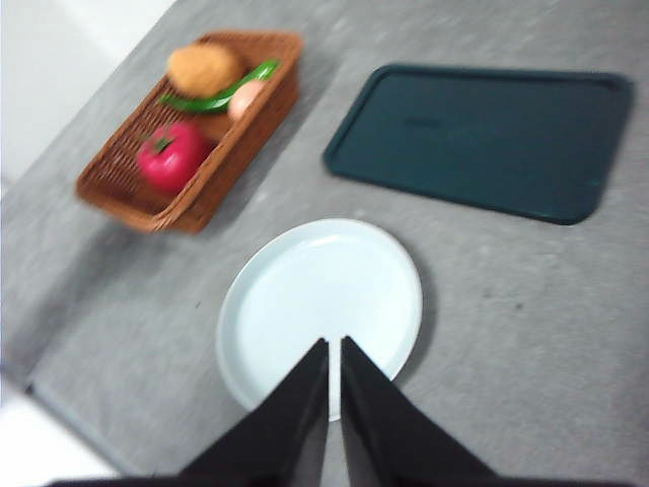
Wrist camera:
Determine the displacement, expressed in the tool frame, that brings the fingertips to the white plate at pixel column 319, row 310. Go 1 cm to the left, 13 cm down and 25 cm forward.
